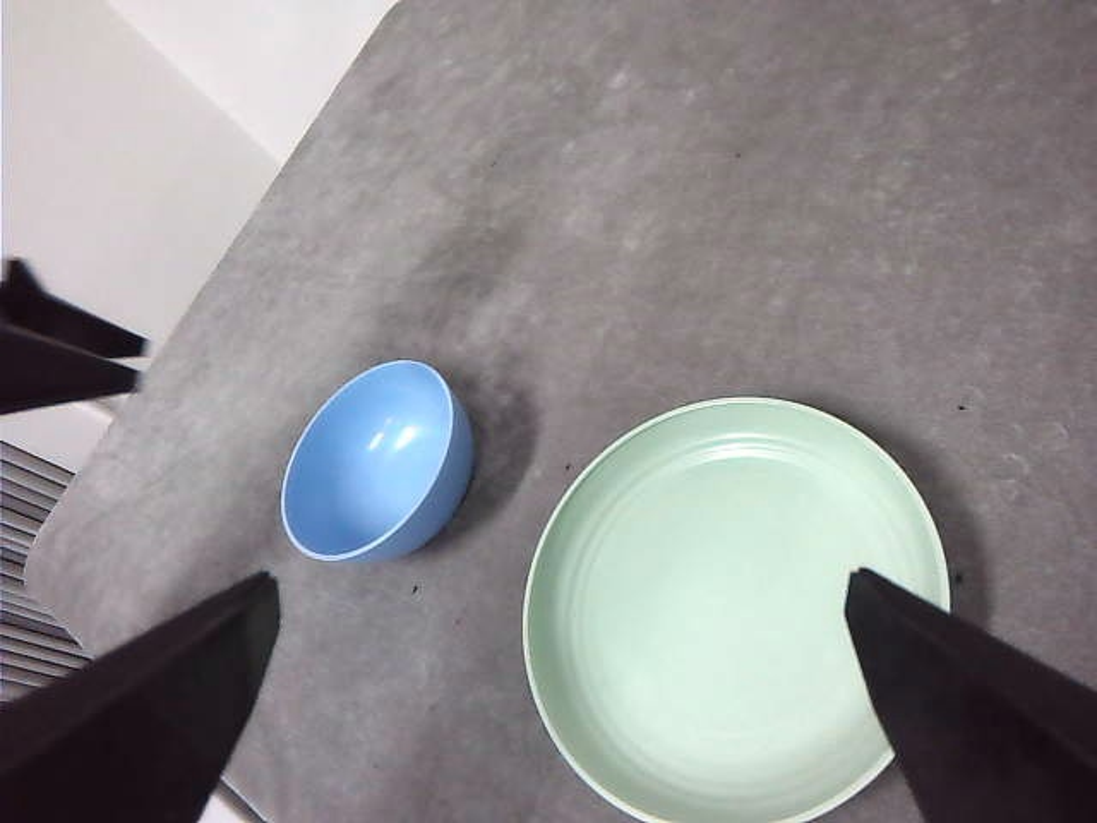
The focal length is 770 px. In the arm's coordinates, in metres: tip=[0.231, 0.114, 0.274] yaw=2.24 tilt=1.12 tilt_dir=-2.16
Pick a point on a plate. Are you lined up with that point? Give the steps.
Plate: pixel (737, 600)
Going straight down, the gripper lands: below the picture
Error right in the picture: about -0.051 m
Error up in the picture: about 0.100 m
Picture right, in the arm's axes = (cos(yaw), sin(yaw)) = (cos(2.24), sin(2.24)) = (-0.620, 0.784)
Picture up, in the arm's axes = (-sin(yaw), cos(yaw)) = (-0.784, -0.620)
Move = error right * picture right + error up * picture up = -0.051 * (-0.620, 0.784) + 0.100 * (-0.784, -0.620) = (-0.047, -0.102) m
New position = tip + move = (0.231, 0.114) + (-0.047, -0.102) = (0.184, 0.012) m
Distance to move = sqrt((-0.047)^2 + (-0.102)^2) = 0.112 m
Lined up (within 0.02 m)? 0.112 >= 0.02, so no
